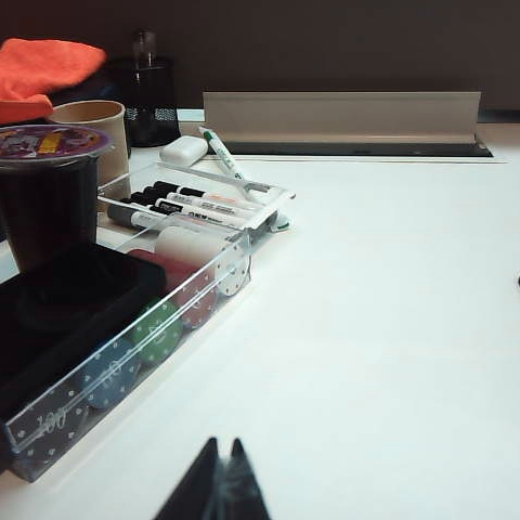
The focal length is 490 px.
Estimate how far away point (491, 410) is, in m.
0.269
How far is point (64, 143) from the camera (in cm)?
31.3
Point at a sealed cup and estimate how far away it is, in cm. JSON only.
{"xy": [39, 190], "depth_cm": 29.5}
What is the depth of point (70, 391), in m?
0.239
